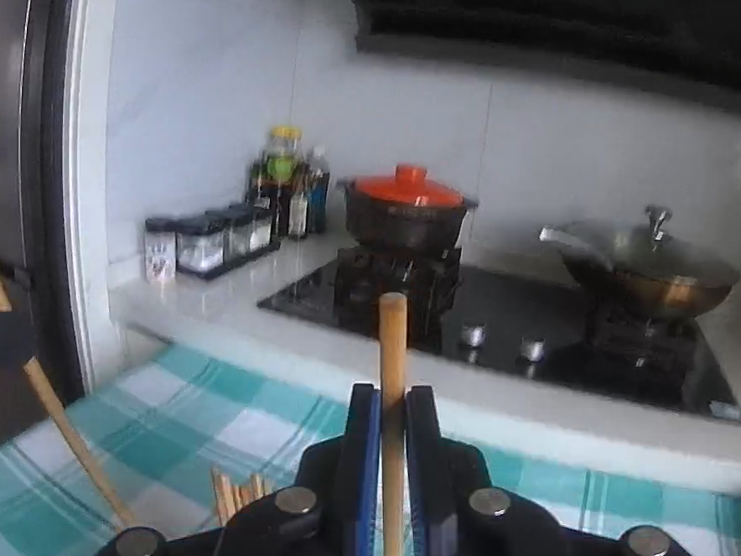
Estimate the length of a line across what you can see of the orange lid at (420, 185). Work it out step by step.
Physical span ≈ 16.4 cm
Edges: (364, 177), (457, 191)
Span in pixels = √((457 − 364)² + (191 − 177)²) = 94 px
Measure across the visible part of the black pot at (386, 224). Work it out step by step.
Physical span ≈ 20.0 cm
Edges: (346, 210), (460, 229)
Span in pixels = √((460 − 346)² + (229 − 210)²) = 116 px
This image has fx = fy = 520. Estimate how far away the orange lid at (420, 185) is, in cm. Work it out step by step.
Depth = focal length × physical span ÷ span in pixels = 520 × 16.4 ÷ 94 = 90.7 cm
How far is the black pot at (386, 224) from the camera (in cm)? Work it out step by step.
Depth = focal length × physical span ÷ span in pixels = 520 × 20.0 ÷ 116 = 89.7 cm
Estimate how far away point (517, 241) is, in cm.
111.3
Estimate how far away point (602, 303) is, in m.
0.768
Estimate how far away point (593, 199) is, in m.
1.034
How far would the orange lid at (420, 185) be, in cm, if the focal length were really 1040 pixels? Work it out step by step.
Depth = focal length × physical span ÷ span in pixels = 1040 × 16.4 ÷ 94 = 181.4 cm
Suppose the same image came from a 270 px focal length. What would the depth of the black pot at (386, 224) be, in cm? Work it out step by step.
Depth = focal length × physical span ÷ span in pixels = 270 × 20.0 ÷ 116 = 46.6 cm
